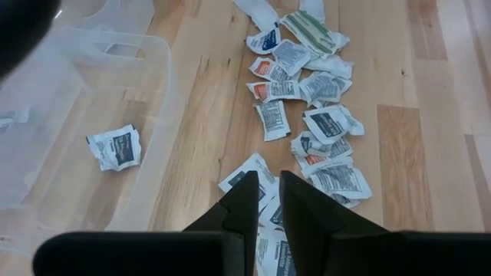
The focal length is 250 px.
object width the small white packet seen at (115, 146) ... 0.048 m
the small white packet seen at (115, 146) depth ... 0.270 m
